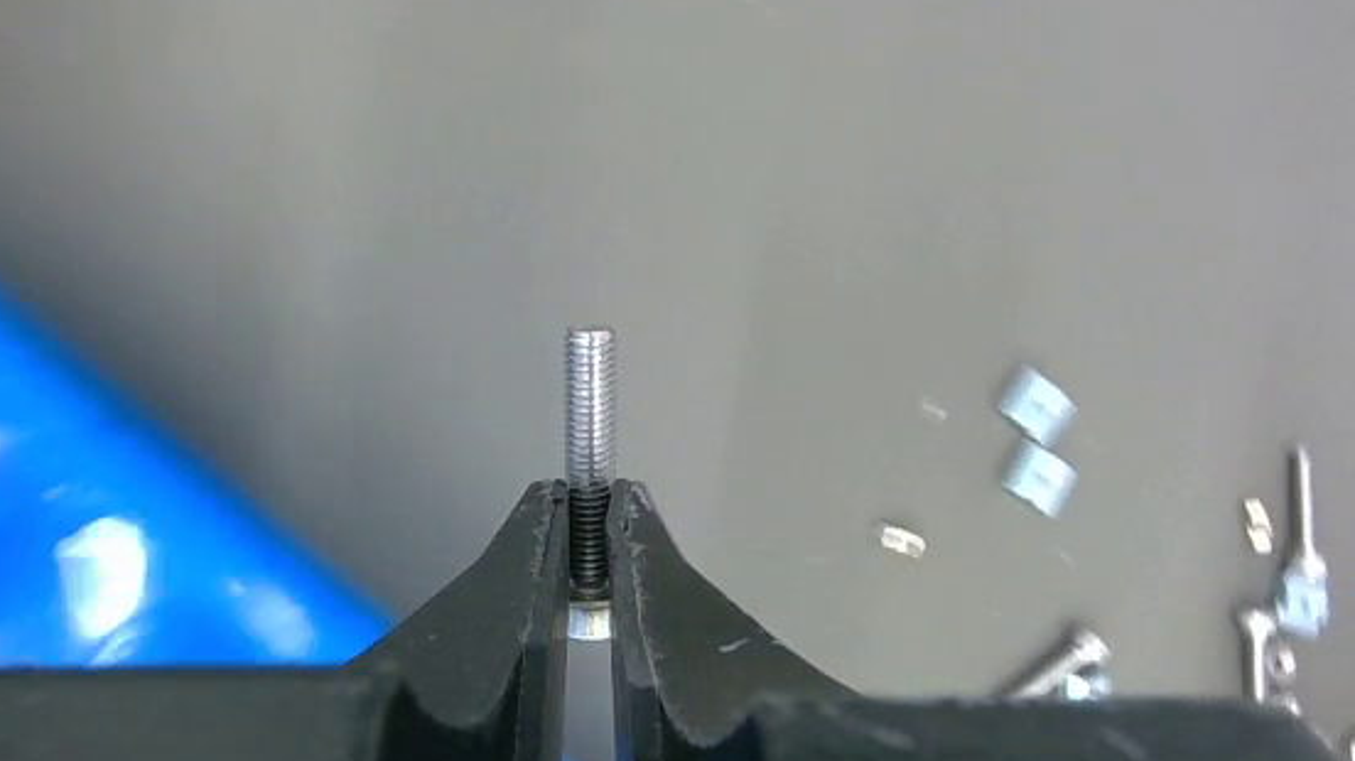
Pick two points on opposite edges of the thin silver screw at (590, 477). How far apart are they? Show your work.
Physical size ≈ 3.8 cm
Opposite edges: (590, 327), (590, 592)
Size in pixels = 592 - 327 = 265 px
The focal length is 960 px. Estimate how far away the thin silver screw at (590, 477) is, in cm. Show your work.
Depth = focal length × physical size / size in pixels = 960 × 3.8 / 265 = 13.8 cm
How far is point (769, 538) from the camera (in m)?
0.338
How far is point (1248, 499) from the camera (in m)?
0.376
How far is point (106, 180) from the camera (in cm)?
29.8
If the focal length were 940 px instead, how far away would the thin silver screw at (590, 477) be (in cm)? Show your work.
Depth = focal length × physical size / size in pixels = 940 × 3.8 / 265 = 13.5 cm
